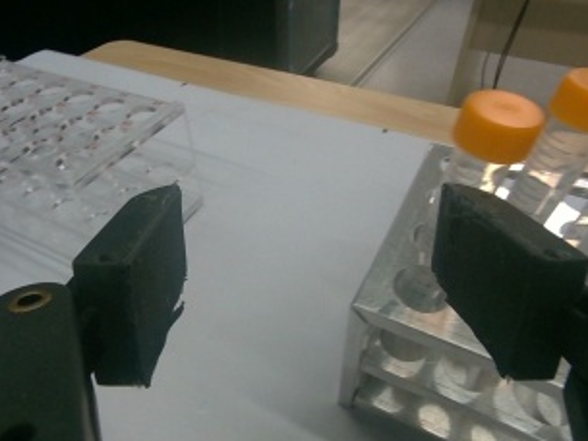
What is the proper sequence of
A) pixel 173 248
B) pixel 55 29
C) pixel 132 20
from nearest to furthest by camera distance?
pixel 173 248 → pixel 55 29 → pixel 132 20

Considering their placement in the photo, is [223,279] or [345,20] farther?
[345,20]

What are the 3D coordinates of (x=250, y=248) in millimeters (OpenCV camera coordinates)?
(-26, 17, 247)

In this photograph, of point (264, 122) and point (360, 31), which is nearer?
point (264, 122)

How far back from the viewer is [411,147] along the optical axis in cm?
32.1

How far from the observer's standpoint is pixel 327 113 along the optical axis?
0.402 m

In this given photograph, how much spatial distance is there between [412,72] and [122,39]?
1.307 metres

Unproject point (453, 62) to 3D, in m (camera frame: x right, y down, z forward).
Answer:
(0.792, -0.785, 2.108)

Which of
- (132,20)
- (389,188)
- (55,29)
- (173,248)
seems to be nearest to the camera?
(173,248)

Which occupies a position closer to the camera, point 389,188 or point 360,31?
point 389,188

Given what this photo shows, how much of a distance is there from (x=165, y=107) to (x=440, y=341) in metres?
0.178

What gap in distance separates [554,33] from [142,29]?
124.9 cm

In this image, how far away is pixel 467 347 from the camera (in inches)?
4.77

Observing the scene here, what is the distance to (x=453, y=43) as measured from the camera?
2.279m

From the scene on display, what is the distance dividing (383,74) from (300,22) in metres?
0.587

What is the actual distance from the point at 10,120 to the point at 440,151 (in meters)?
0.221

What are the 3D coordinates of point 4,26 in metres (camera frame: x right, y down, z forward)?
(-0.726, -0.488, 1.020)

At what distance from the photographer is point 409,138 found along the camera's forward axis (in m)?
0.332

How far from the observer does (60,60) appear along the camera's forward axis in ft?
1.464

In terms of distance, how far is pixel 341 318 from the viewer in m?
0.213

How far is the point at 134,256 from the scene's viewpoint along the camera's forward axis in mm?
71

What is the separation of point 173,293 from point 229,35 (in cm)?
140.1

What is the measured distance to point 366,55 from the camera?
2.163 meters
